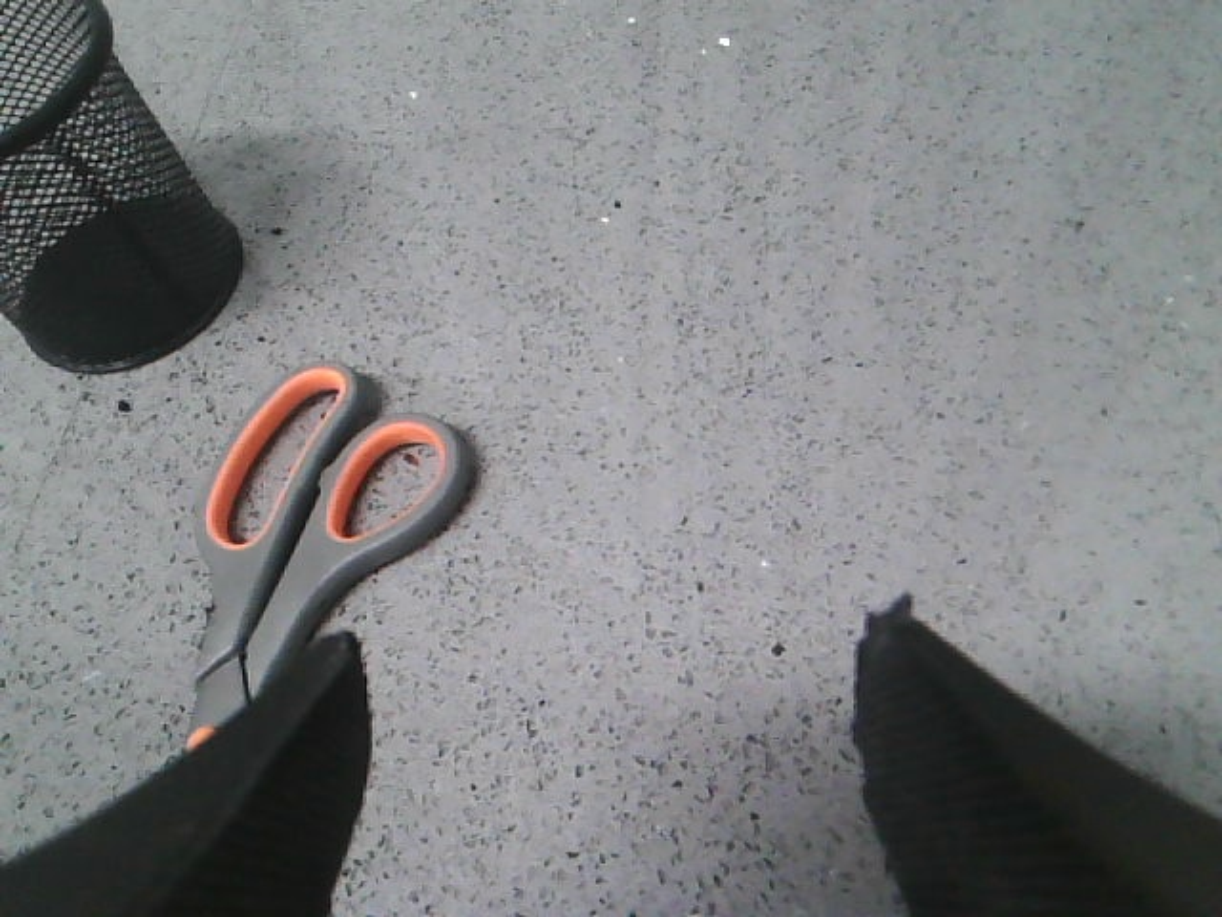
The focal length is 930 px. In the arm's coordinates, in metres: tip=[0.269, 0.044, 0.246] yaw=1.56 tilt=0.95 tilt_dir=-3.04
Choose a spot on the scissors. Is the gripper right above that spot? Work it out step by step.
Scissors: at (306, 524)
Spot straight below the gripper: (710, 866)
Error right in the picture ≈ -0.111 m
Error up in the picture ≈ 0.096 m
Picture right, in the arm's axes = (cos(yaw), sin(yaw)) = (cos(1.56), sin(1.56)) = (0.011, 1.000)
Picture up, in the arm's axes = (-sin(yaw), cos(yaw)) = (-1.000, 0.011)
Move = error right * picture right + error up * picture up = -0.111 * (0.011, 1.000) + 0.096 * (-1.000, 0.011) = (-0.097, -0.110) m
New position = tip + move = (0.269, 0.044) + (-0.097, -0.110) = (0.172, -0.066) m
Distance to move = sqrt((-0.097)^2 + (-0.110)^2) = 0.147 m
Lined up (within 0.02 m)? 0.147 >= 0.02, so no
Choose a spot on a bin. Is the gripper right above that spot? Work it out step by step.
Bin: at (88, 213)
Spot straight below the gripper: (710, 866)
Error right in the picture ≈ -0.166 m
Error up in the picture ≈ 0.177 m
Picture right, in the arm's axes = (cos(yaw), sin(yaw)) = (cos(1.56), sin(1.56)) = (0.011, 1.000)
Picture up, in the arm's axes = (-sin(yaw), cos(yaw)) = (-1.000, 0.011)
Move = error right * picture right + error up * picture up = -0.166 * (0.011, 1.000) + 0.177 * (-1.000, 0.011) = (-0.179, -0.164) m
New position = tip + move = (0.269, 0.044) + (-0.179, -0.164) = (0.090, -0.120) m
Distance to move = sqrt((-0.179)^2 + (-0.164)^2) = 0.243 m
Lined up (within 0.02 m)? 0.243 >= 0.02, so no
